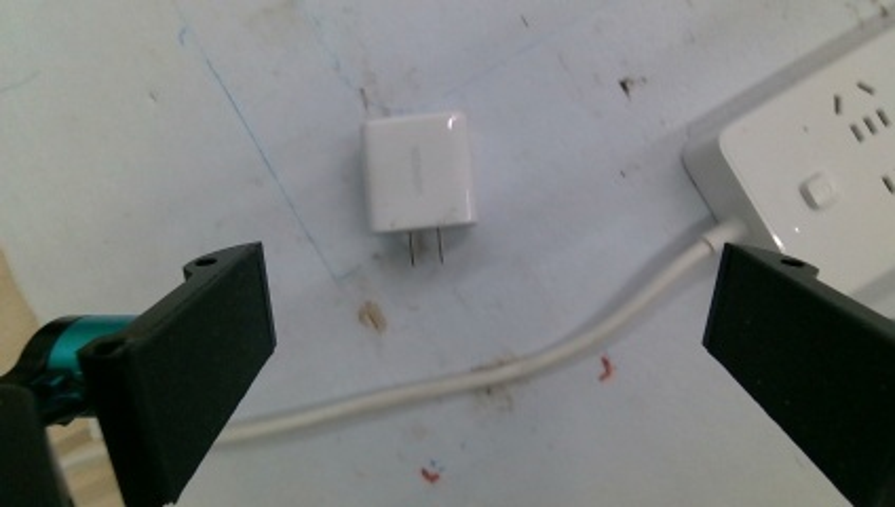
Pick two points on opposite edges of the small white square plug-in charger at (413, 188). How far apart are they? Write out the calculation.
True size: about 4.6 cm
Endpoints: (365, 193), (474, 183)
Size in pixels = sqrt((474 - 365)^2 + (193 - 183)^2) = 109 px
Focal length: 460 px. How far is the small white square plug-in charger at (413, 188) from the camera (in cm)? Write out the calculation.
Depth = focal length * true size / size in pixels = 460 * 4.6 / 109 = 19.4 cm
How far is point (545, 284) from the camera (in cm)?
21.5
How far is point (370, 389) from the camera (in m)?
0.212
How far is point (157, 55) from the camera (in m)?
0.222
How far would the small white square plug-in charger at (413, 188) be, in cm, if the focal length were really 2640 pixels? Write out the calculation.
Depth = focal length * true size / size in pixels = 2640 * 4.6 / 109 = 111.4 cm
